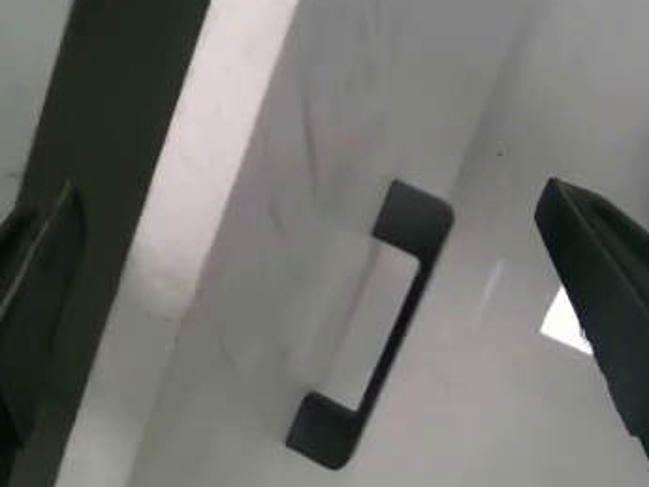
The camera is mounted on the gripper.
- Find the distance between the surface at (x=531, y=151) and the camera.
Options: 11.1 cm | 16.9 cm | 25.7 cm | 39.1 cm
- 25.7 cm
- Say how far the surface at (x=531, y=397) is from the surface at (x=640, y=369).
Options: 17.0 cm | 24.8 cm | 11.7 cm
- 17.0 cm
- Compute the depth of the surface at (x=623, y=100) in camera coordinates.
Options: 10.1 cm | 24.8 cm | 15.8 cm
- 24.8 cm
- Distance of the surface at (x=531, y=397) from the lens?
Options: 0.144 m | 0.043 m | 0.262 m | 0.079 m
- 0.262 m
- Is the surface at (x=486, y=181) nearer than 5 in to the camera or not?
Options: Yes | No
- No
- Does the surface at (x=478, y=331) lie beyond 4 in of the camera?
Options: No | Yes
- Yes
